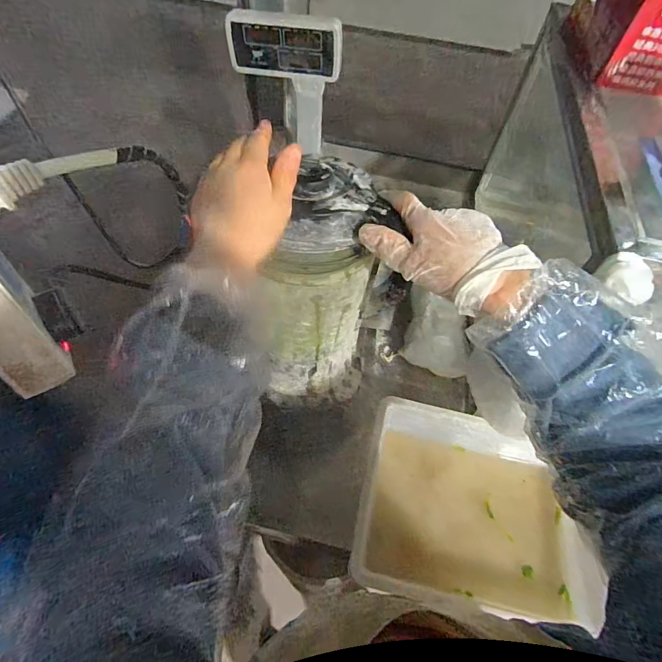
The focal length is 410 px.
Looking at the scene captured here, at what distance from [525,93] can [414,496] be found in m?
0.905

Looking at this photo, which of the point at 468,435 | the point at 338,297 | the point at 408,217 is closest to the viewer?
the point at 408,217

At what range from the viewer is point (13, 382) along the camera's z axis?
233 millimetres

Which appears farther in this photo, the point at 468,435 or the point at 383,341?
the point at 383,341

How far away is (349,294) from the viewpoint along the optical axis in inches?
16.15

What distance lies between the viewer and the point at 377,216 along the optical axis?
341 mm

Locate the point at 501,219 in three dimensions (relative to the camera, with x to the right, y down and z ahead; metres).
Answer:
(0.474, -0.308, 1.125)

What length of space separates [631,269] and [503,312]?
193 millimetres

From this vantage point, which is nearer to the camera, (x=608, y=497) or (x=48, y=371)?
(x=48, y=371)

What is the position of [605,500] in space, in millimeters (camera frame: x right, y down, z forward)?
(182, 112, 269)

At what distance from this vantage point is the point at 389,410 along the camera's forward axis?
26.66 inches

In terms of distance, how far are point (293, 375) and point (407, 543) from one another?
34.4 cm

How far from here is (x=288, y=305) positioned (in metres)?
0.399

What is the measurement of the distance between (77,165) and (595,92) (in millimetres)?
704

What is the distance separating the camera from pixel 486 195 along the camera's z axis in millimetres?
1132

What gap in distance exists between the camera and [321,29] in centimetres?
75.3

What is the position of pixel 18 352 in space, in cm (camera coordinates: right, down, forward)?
(-17.1, 1.2, 22.2)

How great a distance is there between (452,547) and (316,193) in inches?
22.38

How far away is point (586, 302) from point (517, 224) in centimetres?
92.0

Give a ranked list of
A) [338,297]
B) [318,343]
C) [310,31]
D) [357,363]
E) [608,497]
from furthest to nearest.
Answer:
[310,31]
[357,363]
[318,343]
[338,297]
[608,497]

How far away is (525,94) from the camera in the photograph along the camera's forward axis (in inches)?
36.34

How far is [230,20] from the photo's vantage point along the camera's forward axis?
29.98 inches

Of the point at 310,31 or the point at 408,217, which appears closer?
the point at 408,217
